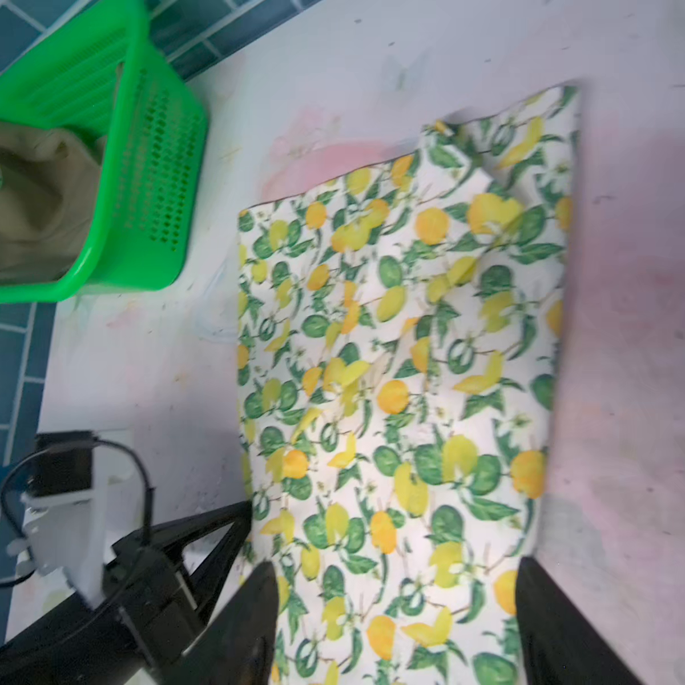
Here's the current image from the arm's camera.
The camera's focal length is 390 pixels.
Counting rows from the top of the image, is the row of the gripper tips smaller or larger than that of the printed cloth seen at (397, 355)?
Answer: larger
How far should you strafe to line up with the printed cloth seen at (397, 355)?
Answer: right: 0.7 centimeters
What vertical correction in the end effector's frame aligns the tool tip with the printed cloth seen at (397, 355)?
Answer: down: 3.5 centimeters
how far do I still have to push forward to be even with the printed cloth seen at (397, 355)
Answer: 17.9 centimeters
